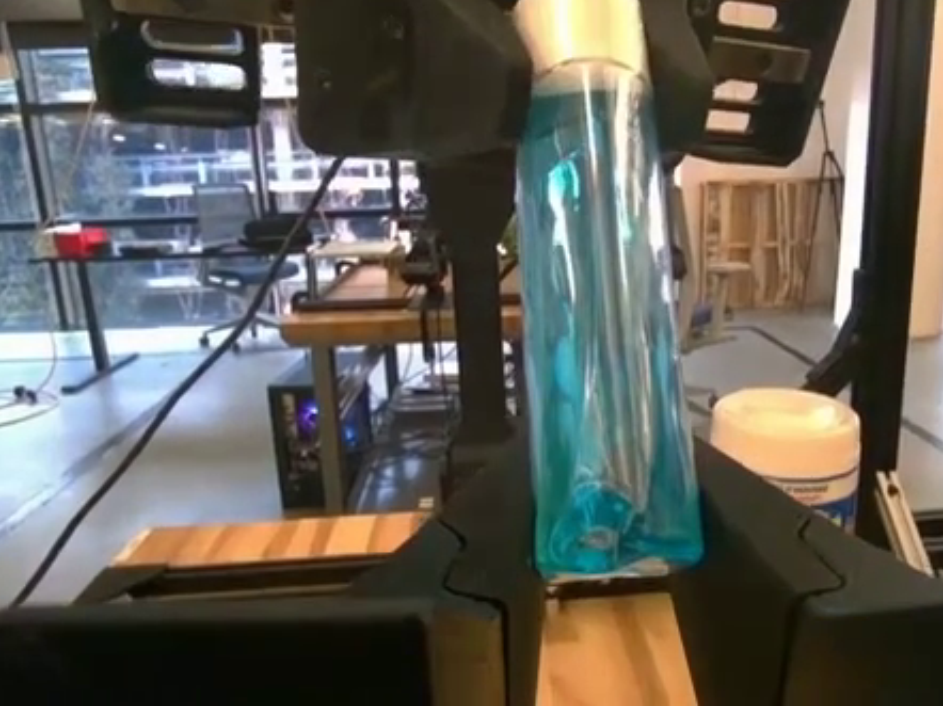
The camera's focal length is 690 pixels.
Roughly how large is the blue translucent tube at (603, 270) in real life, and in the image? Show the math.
Physical span ≈ 6.6 cm
Edges: (592, 60), (619, 571)
Span in the image = sqrt((619 - 592)^2 + (571 - 60)^2) = 512 px
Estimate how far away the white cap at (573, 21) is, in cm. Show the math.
Physical span ≈ 1.9 cm
Edges: (515, 21), (641, 21)
Span in the image = 641 - 515 = 126 px
Distance from the camera = focal length * physical span / span in the image = 690 * 1.9 / 126 = 10.4 cm
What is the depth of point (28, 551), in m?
2.408
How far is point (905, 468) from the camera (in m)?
2.800
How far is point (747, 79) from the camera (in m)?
0.192
